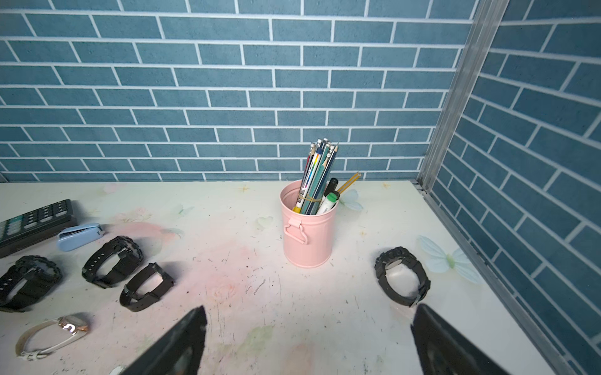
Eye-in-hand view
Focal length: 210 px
Compare the beige watch at column 69, row 322 and the chunky black watch at column 397, row 255: which is nearer the fingertips? -> chunky black watch
closer to the fingers: the slim black watch at column 122, row 246 or the pink pencil cup -> pink pencil cup
